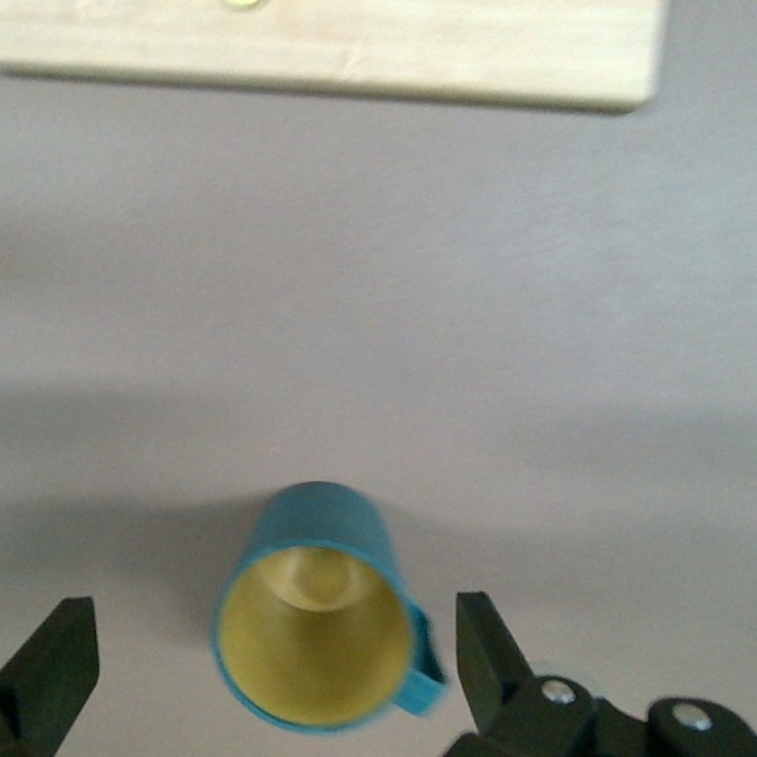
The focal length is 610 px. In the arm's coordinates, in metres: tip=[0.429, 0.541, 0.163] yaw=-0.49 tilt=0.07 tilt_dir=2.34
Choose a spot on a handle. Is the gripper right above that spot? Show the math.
Handle: pixel (423, 686)
Going straight down, the gripper lands at: (317, 465)
Offset right in the image ≈ 0.050 m
Offset up in the image ≈ -0.087 m
Image right, in the arm's axes = (cos(yaw), sin(yaw)) = (cos(-0.49), sin(-0.49)) = (0.882, -0.471)
Image up, in the arm's axes = (-sin(yaw), cos(yaw)) = (0.471, 0.882)
Move = offset right × image right + offset up × image up = 0.050 × (0.882, -0.471) + (-0.087) × (0.471, 0.882) = (0.003, -0.100) m
Goal = tip + move = (0.429, 0.541) + (0.003, -0.100) = (0.432, 0.441) m
Length of the move = √(0.003² + (-0.100)²) = 0.100 m
Lined up (within 0.02 m)? 0.100 ≥ 0.02, so no
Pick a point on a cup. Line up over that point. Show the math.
Cup: pixel (319, 671)
Going straight down, the gripper lands at: (317, 465)
Offset right in the image ≈ 0.003 m
Offset up in the image ≈ -0.082 m
Image right, in the arm's axes = (cos(yaw), sin(yaw)) = (cos(-0.49), sin(-0.49)) = (0.882, -0.471)
Image up, in the arm's axes = (-sin(yaw), cos(yaw)) = (0.471, 0.882)
Move = offset right × image right + offset up × image up = 0.003 × (0.882, -0.471) + (-0.082) × (0.471, 0.882) = (-0.036, -0.074) m
Goal = tip + move = (0.429, 0.541) + (-0.036, -0.074) = (0.393, 0.467) m
Length of the move = √((-0.036)² + (-0.074)²) = 0.082 m
Already lined up (within 0.02 m)? 0.082 ≥ 0.02, so no
